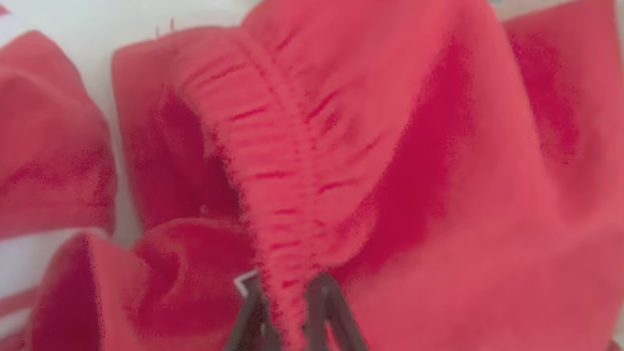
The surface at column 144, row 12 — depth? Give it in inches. 7.0 in
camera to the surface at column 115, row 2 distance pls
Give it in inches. 6.9 in
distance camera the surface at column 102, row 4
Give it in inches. 6.9 in
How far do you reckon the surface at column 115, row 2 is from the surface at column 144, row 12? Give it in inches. 0.4 in
